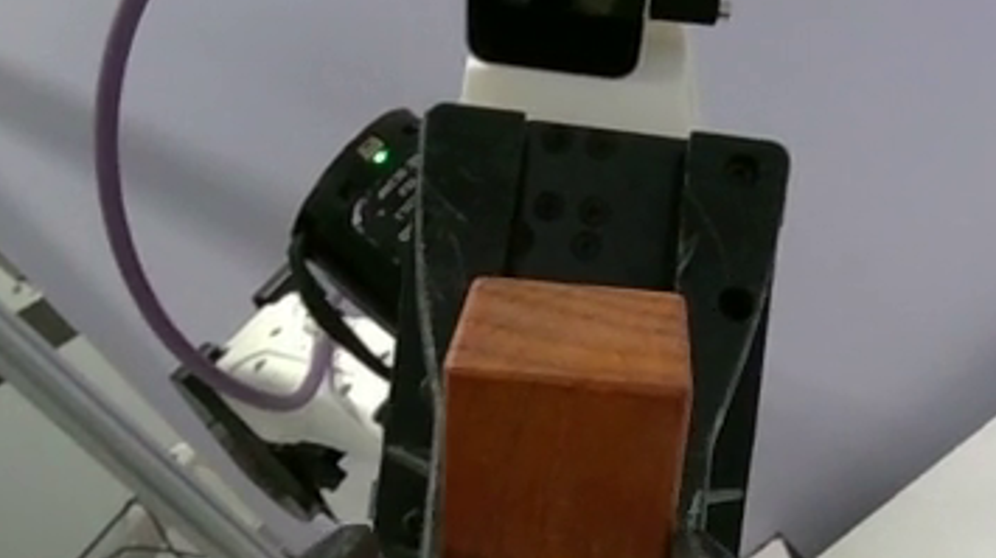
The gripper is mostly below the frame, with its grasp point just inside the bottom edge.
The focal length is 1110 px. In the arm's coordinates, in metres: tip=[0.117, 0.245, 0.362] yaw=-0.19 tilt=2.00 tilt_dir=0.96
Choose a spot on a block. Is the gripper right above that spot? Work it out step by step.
Block: pixel (559, 506)
Where the gripper would land: (517, 553)
Offset right in the image ≈ 0.010 m
Offset up in the image ≈ -0.004 m
Image right, in the arm's axes = (cos(yaw), sin(yaw)) = (cos(-0.19), sin(-0.19)) = (0.982, -0.189)
Image up, in the arm's axes = (-sin(yaw), cos(yaw)) = (0.189, 0.982)
Move = offset right × image right + offset up × image up = 0.010 × (0.982, -0.189) + (-0.004) × (0.189, 0.982) = (0.009, -0.006) m
New position = tip + move = (0.117, 0.245) + (0.009, -0.006) = (0.126, 0.239) m
Length of the move = √(0.009² + (-0.006)²) = 0.011 m
Lined up (within 0.02 m)? 0.011 < 0.02, so yes
